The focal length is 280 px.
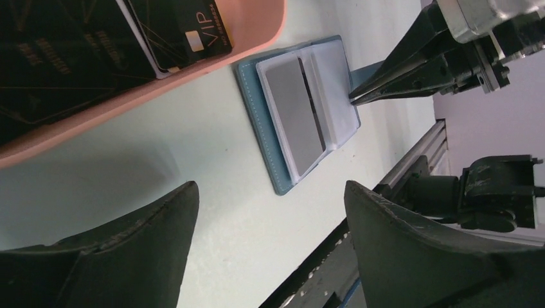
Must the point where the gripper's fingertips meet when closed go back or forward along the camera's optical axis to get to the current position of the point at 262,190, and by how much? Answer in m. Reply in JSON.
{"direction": "forward", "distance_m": 0.057}

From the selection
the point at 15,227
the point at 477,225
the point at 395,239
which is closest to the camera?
the point at 395,239

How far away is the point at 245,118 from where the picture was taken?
0.643 ft

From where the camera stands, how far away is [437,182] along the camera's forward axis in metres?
0.397

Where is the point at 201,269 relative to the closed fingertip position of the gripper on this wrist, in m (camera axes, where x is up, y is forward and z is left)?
(-0.051, 0.017, 0.042)

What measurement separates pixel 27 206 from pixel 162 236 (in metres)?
0.060

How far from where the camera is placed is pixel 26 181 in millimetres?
110

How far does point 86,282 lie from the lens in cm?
6.0

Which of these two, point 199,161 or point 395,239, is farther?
point 199,161

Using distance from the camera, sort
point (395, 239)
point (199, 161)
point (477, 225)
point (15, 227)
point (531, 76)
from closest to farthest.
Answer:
1. point (395, 239)
2. point (15, 227)
3. point (199, 161)
4. point (477, 225)
5. point (531, 76)

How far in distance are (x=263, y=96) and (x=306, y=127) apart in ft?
0.171

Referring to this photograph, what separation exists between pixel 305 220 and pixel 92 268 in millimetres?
197

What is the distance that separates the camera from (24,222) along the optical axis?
10.9 cm

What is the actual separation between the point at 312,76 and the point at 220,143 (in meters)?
0.113

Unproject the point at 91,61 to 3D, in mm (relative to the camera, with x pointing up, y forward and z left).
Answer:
(41, 120, 80)

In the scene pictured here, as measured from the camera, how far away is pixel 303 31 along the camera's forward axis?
0.250 metres

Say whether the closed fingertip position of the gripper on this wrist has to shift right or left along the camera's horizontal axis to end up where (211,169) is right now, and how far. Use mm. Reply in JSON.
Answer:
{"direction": "left", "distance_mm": 38}

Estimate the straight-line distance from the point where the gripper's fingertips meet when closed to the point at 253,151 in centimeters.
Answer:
5.7

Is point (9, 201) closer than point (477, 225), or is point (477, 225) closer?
point (9, 201)

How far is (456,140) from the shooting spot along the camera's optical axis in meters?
0.651

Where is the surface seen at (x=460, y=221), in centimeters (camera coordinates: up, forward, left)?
(-8.8, 36.4, -24.8)

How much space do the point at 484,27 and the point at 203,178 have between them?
0.557ft

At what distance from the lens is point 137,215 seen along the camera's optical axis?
0.096 metres

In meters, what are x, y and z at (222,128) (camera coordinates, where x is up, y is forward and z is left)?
(0.017, 0.181, 0.034)

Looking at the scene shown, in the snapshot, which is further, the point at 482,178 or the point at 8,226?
the point at 482,178

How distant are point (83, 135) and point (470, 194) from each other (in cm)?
40.7

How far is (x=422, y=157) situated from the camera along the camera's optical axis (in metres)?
0.483
